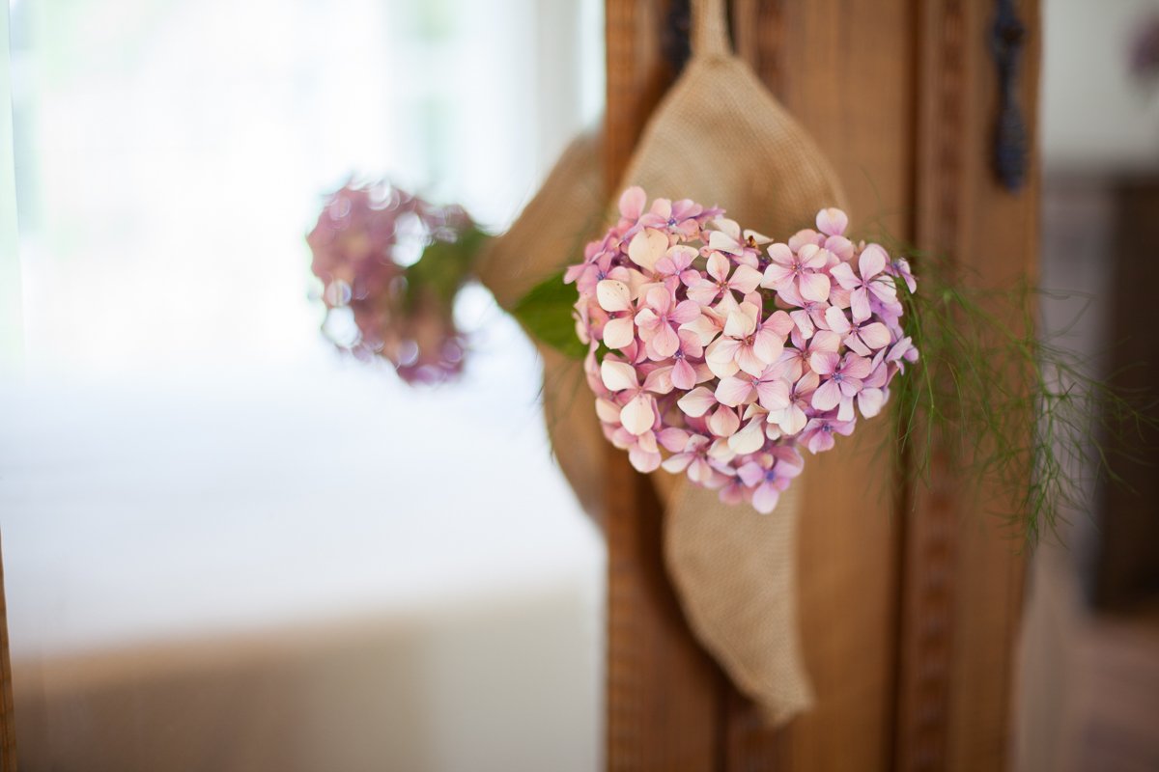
1. Depth of the green leaf at (551, 315) from the viewer?
The range from the camera to the green leaf at (551, 315) is 0.610 meters.
2. Say whether the pink hydrangea bouquet at (734, 341) is located less than 1 meter from the camera that shot this.
yes
3. What's the distance to the spot at pixel (391, 177) from the camera position?
From where the picture was taken, the spot at pixel (391, 177) is about 0.638 meters away.
4. Check whether the distance from the camera to the spot at pixel (416, 425) is below 1 meter.
yes
